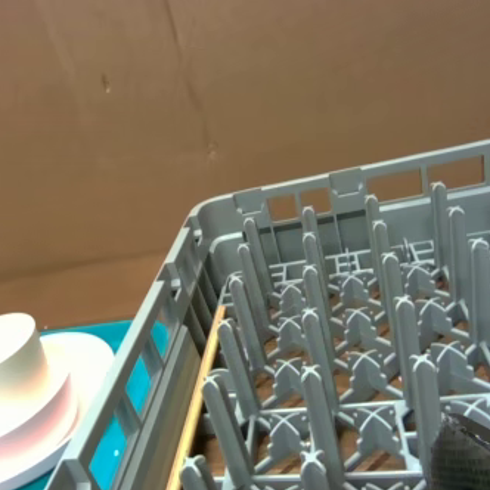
Prompt: What's the spacing between the jaw tips and the dish rack at (474, 300)?
A) 12 in
B) 5 in
Response: A) 12 in

